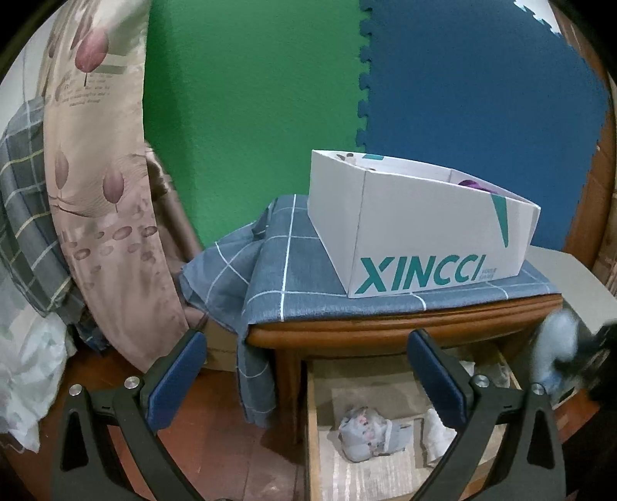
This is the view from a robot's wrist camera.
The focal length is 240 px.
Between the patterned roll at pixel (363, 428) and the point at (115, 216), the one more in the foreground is the patterned roll at pixel (363, 428).
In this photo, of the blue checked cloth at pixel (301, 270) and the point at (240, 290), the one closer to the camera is the blue checked cloth at pixel (301, 270).
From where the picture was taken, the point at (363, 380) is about 14.2 in away.
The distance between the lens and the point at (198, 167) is 22.0 in.
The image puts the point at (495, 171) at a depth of 19.0 in.
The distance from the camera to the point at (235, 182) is 22.7 in.
